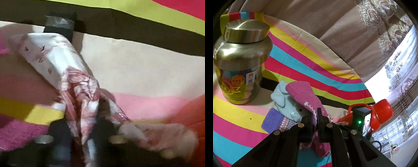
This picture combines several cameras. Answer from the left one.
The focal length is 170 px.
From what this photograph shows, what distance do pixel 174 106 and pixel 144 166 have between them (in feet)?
0.334

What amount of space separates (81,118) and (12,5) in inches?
6.38

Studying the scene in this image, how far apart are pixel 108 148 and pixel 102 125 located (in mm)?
20

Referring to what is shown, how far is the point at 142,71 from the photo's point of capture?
163mm

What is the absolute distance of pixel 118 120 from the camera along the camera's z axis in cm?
12.1

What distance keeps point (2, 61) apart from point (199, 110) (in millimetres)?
168

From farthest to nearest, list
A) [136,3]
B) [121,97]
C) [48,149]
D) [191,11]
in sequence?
1. [191,11]
2. [136,3]
3. [121,97]
4. [48,149]

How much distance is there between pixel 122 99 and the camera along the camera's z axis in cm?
14.6

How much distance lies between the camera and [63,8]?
7.06 inches

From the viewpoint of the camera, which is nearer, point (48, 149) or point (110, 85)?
point (48, 149)

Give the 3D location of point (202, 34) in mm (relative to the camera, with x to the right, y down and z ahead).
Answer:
(153, -68, 214)

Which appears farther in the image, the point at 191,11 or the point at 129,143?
the point at 191,11

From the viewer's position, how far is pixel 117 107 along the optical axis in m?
0.129

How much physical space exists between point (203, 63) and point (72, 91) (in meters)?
0.172

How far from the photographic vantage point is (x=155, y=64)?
0.170 metres

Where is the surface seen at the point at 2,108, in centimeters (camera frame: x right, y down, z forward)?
(-8.1, 2.3, 11.9)

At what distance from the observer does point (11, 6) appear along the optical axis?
166mm

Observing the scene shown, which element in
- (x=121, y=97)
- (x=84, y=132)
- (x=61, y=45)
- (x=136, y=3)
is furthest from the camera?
(x=136, y=3)

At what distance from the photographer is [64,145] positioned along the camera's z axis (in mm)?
80

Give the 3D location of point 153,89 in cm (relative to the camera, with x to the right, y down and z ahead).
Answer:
(4.9, 0.6, 15.7)

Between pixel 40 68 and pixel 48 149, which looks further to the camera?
pixel 40 68

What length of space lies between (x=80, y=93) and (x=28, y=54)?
0.194ft

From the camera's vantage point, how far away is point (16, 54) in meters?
0.141
